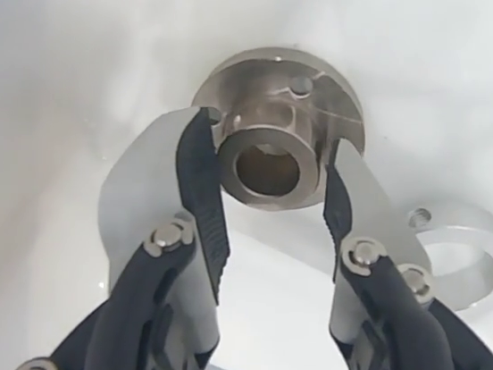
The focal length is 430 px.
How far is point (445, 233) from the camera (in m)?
0.144
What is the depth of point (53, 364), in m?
0.074
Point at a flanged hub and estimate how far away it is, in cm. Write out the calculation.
Position in the image: (277, 107)
Edge pixels: (221, 150), (356, 97)
Apparent span = sqrt((356 - 221)**2 + (150 - 97)**2) = 145 px
Physical span ~ 4.3 cm
Depth = focal length * physical span / apparent span = 430 * 4.3 / 145 = 12.8 cm
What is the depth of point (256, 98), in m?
0.127
